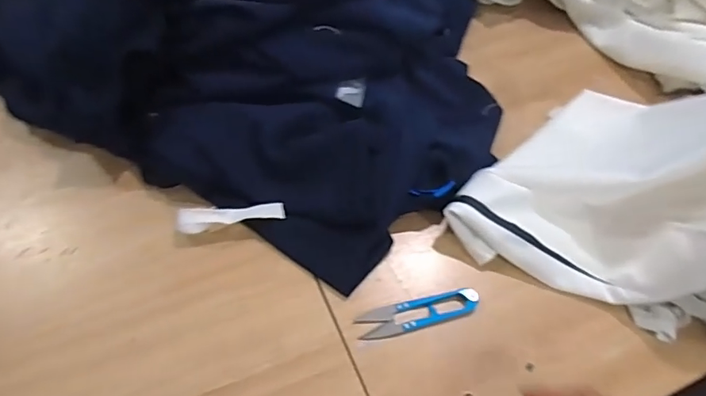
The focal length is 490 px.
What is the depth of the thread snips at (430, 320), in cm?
47.2
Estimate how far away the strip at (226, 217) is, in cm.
50.8
